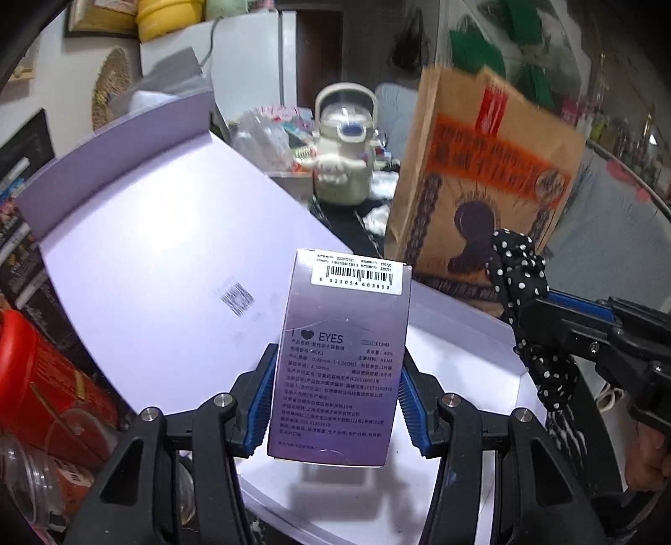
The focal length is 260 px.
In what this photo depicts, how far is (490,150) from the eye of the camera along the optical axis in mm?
147

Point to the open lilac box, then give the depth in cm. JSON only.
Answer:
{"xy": [139, 268], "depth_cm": 15.0}

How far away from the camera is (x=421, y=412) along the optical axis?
7.2 centimetres

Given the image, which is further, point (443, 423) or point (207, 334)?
point (207, 334)

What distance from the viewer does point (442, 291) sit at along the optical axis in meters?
0.252

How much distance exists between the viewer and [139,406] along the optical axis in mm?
117

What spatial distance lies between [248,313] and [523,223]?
0.243 metres

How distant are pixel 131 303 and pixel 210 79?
385 millimetres

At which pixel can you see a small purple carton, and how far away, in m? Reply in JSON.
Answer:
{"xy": [342, 356], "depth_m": 0.096}

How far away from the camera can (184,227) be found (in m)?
0.179

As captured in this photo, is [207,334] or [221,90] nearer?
[207,334]

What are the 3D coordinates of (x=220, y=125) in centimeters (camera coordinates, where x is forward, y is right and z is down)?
(37.9, -21.1, -29.4)

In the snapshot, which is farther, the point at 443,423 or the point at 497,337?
the point at 497,337

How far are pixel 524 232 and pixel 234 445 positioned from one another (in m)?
0.258

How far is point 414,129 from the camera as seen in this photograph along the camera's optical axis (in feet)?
0.590

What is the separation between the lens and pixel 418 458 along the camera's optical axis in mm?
169

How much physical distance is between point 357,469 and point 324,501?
3.8 centimetres

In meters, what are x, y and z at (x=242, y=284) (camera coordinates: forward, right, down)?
(0.184, -0.069, 0.001)

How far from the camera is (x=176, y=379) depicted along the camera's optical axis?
13.7cm
